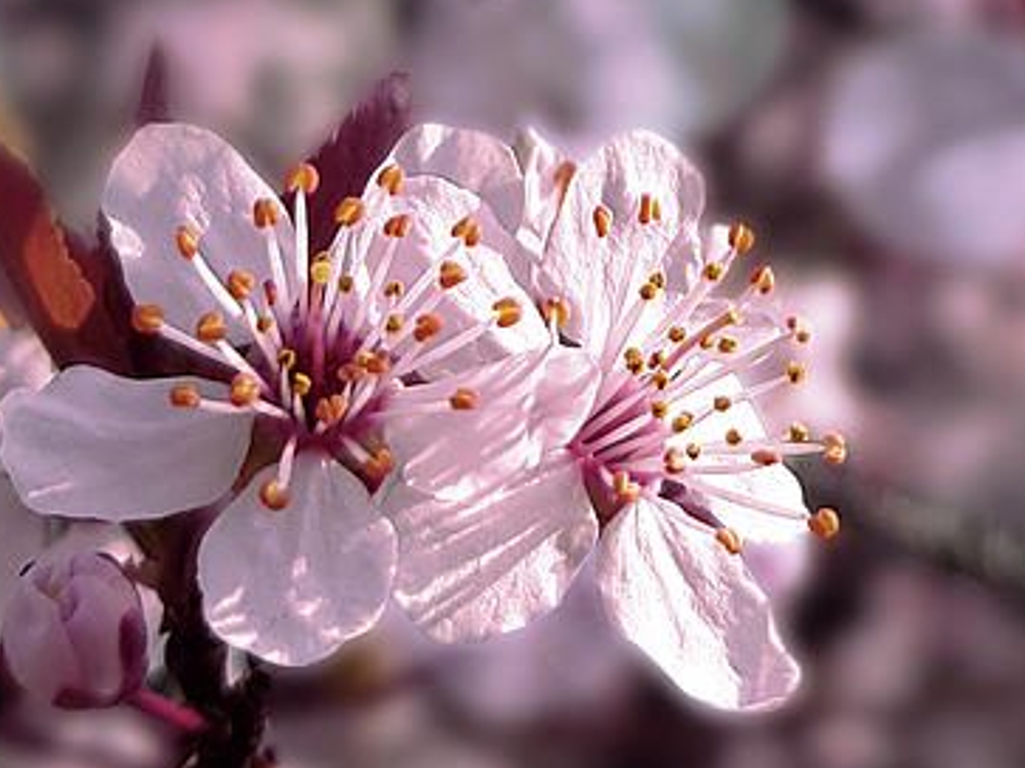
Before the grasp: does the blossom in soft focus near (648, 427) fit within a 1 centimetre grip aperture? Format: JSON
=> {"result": false}
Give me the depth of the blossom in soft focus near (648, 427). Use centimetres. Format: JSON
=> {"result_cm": 12.0}
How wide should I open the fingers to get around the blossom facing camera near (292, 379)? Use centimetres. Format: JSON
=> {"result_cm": 2.1}
